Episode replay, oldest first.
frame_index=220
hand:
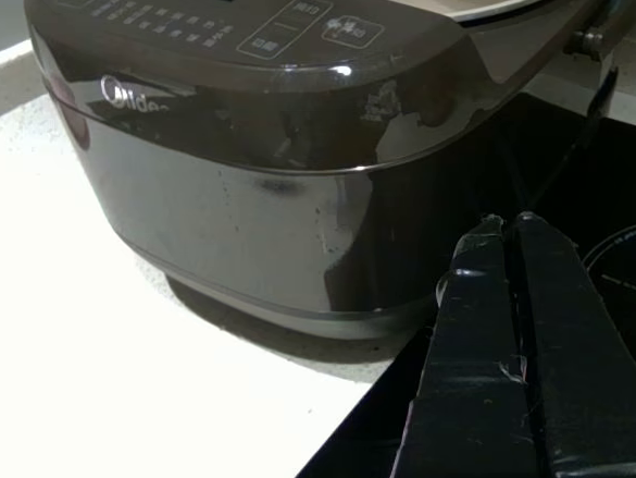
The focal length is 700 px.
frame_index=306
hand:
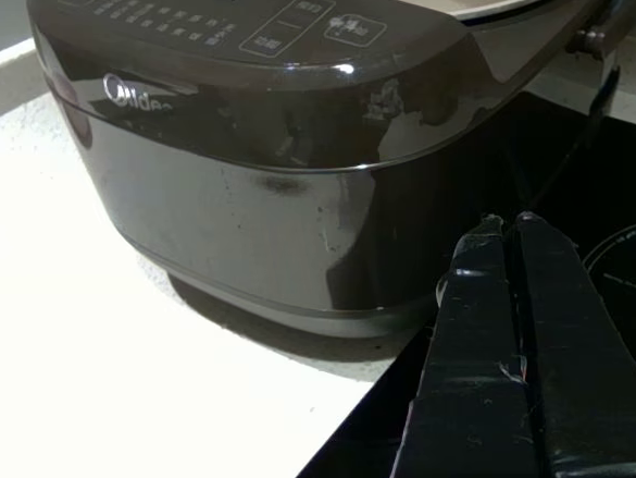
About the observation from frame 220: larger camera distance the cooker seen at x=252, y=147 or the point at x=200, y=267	point at x=200, y=267
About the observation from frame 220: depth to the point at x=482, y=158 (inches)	13
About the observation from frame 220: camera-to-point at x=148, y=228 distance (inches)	16
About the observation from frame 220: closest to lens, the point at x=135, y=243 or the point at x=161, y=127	point at x=161, y=127
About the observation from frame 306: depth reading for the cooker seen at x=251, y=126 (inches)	12
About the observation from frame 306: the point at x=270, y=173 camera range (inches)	13
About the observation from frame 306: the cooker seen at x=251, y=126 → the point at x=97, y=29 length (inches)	4
